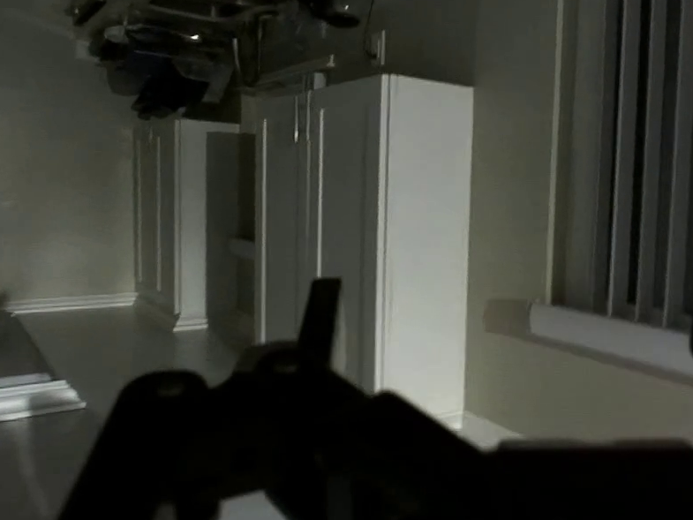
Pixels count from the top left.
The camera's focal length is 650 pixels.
Can you tell how far the spot at pixel <331, 199> is from the camera? Reply in plain English.
Around 2.20 m.
Find the distance between the spot at pixel <18, 326> and the camera. Reply in plain English.
Depth: 3.15 m.
Could you tell me how far apart the spot at pixel <18, 326> and the spot at pixel <79, 103> really are? Reply in plain English.
About 1.52 m, straight-line.
